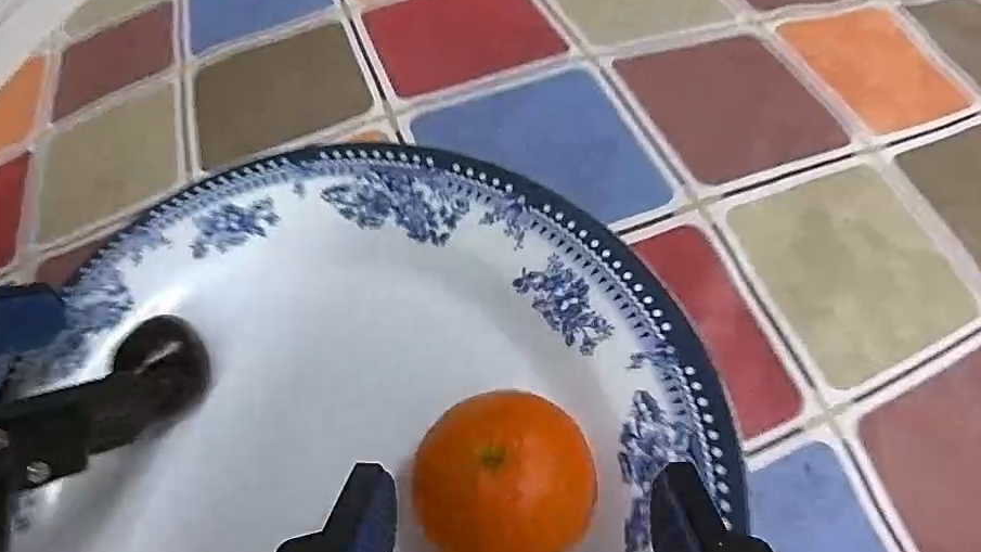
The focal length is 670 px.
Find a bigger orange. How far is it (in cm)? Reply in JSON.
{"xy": [503, 480], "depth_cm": 12.9}
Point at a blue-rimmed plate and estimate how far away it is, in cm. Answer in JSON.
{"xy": [359, 290], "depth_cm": 18.4}
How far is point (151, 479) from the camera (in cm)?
15.9
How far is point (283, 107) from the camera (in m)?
0.23
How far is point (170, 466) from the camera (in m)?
0.16
